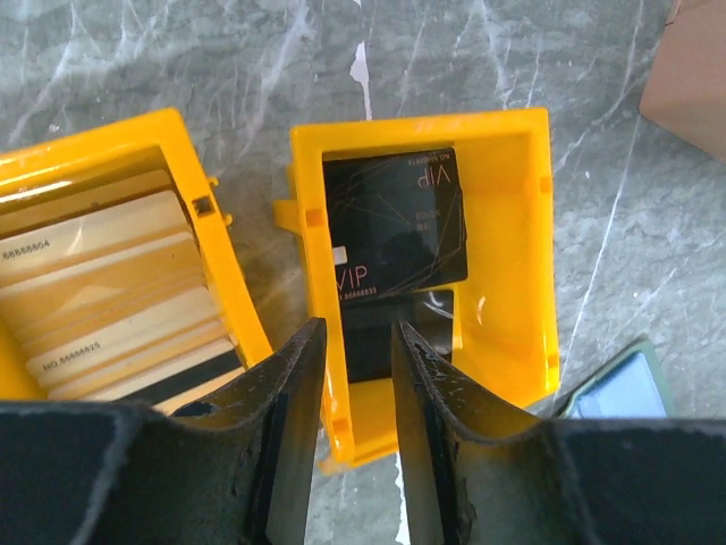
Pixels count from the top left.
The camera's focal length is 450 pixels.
Tell me the gap between the fingertips and the dark credit card seen at (394, 204). Report lengths in inches. Tell me briefly. It's 4.0 inches.
